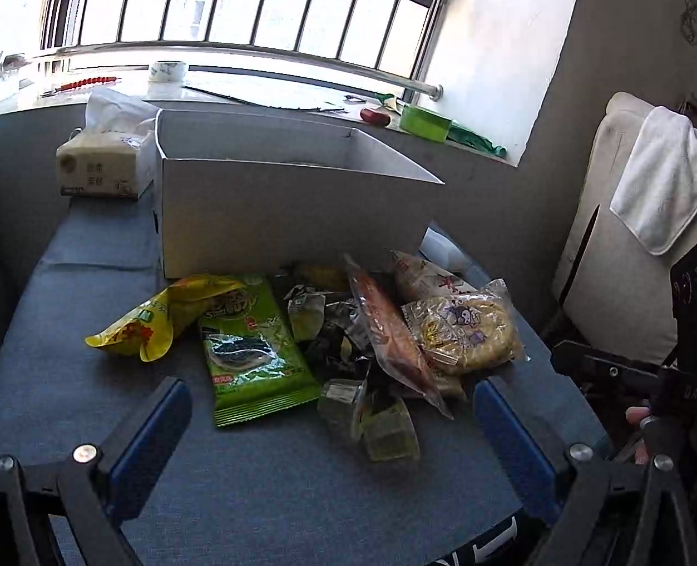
What distance separates the spot at pixel (293,95) from the camera?
Options: 629 mm | 312 mm
-> 629 mm
What distance separates the round biscuit pack near (464,328) from the camera?
Options: 940 mm | 150 mm | 510 mm | 277 mm
-> 277 mm
What distance separates the tape roll near (168,70) from the camera?
Options: 328 mm | 995 mm | 572 mm | 1733 mm
-> 572 mm
What distance separates the spot at pixel (420,274) from the camera?
Options: 674 mm | 330 mm | 472 mm
-> 330 mm
What distance separates the white open box near (287,205) from the camera?
Options: 525 mm | 301 mm
-> 301 mm
What distance separates the green seaweed packet near (252,351) from the camera?
Options: 59 mm | 151 mm | 94 mm | 243 mm
-> 243 mm
What's the distance to the yellow packet near (151,318) from the camera position?
Options: 206 mm | 373 mm | 63 mm | 113 mm
-> 206 mm
Depth estimate for the tissue pack near (102,161), please.
Options: 338 mm | 1621 mm | 741 mm
-> 338 mm
